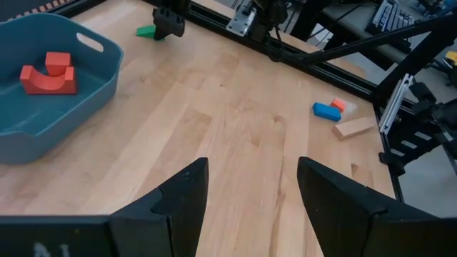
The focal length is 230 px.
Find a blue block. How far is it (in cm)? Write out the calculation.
Pixel: (327, 111)
Opposite edges: (313, 107), (340, 116)
Apparent size = √((340 - 313)² + (116 - 107)²) = 28 px
Real size ≈ 6.6 cm
Depth = focal length · real size / apparent size = 230 · 6.6 / 28 = 54.2 cm
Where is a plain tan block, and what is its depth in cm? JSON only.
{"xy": [346, 129], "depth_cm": 49.3}
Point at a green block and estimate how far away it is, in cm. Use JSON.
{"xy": [145, 31], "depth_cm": 49.9}
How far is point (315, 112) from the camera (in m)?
0.508
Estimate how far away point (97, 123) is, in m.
0.339
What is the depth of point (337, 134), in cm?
48.6
